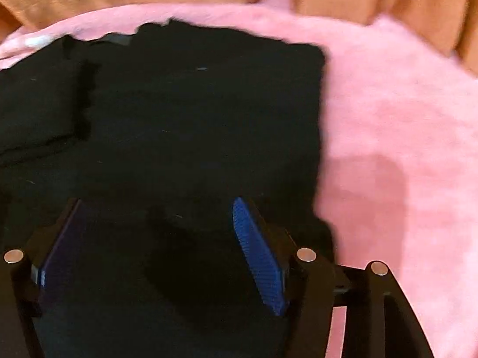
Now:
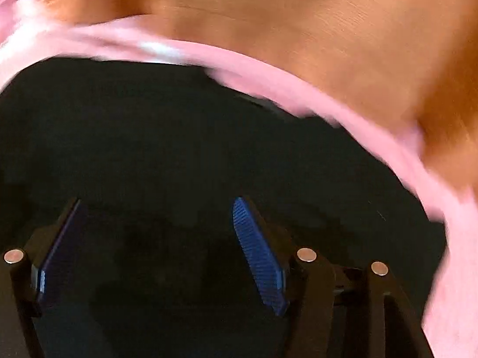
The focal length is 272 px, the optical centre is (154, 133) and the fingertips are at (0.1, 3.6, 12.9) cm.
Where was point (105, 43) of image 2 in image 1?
[8, 55]
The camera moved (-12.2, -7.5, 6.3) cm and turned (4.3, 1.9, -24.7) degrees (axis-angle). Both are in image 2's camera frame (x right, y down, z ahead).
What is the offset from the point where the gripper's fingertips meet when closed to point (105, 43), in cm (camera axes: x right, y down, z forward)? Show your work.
Same point in image 1: (8, 55)
Lens distortion: too large to triangulate
Depth by eye ≈ 31.5 cm
Right of the camera ≈ -6.0 cm
Down from the camera ≈ -10.9 cm
Offset = (right, down, depth) − fingertips = (-6.0, -10.9, 31.5) − (0.1, 3.6, 12.9) = (-6.1, -14.5, 18.6) cm
Is that point where the fingertips would close? no
